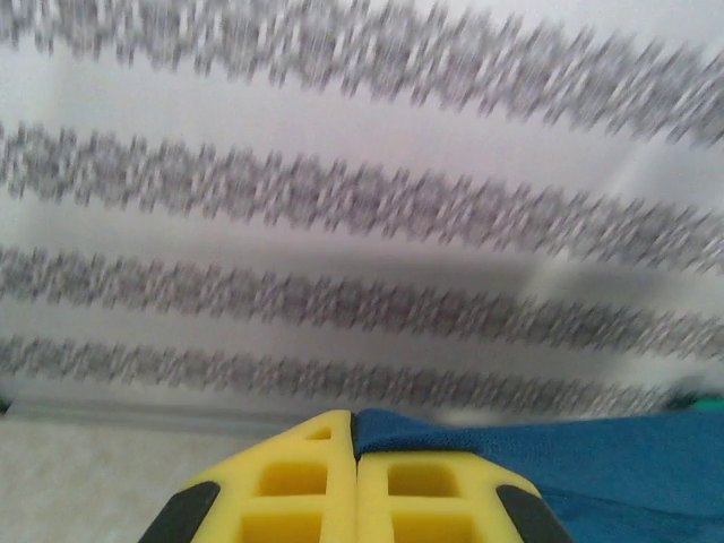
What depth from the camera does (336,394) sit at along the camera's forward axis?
604mm

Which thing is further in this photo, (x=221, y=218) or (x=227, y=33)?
(x=221, y=218)

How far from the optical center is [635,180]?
42.5 centimetres

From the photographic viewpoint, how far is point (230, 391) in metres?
0.596

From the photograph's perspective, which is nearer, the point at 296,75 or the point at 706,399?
the point at 296,75

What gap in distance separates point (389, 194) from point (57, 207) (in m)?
0.323

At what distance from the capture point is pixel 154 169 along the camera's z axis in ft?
1.334

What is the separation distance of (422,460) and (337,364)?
50.7cm

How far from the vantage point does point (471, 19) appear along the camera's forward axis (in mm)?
340

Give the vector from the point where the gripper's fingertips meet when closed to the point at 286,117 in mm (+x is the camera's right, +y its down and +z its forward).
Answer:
(-59, -170, 289)

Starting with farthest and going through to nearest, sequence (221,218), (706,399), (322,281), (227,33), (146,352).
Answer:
(706,399) → (146,352) → (322,281) → (221,218) → (227,33)

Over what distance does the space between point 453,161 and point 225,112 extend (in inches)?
8.12

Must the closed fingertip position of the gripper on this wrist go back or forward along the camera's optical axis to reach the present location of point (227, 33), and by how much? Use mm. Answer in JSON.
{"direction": "forward", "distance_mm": 248}

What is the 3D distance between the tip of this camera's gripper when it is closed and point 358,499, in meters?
0.034

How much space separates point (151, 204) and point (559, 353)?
20.00 inches

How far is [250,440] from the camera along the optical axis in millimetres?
582

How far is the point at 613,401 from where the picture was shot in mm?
629

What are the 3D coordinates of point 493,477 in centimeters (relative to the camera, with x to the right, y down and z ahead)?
(2.1, 3.0, 6.6)

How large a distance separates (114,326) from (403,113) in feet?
1.332

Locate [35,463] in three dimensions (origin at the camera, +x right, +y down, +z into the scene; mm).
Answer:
(-376, 222, 519)

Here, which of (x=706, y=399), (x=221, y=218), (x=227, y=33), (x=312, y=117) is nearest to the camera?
(x=227, y=33)

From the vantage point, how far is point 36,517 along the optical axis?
47.5 centimetres

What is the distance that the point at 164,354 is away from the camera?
0.551 metres

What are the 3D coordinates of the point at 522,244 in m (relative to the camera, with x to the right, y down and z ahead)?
(0.176, -0.032, 0.467)

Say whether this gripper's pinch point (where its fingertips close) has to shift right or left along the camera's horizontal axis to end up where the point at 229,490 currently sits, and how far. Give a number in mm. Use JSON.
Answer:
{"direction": "left", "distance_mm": 18}

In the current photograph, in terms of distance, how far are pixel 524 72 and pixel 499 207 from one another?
0.412 feet

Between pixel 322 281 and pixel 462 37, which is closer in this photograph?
pixel 462 37
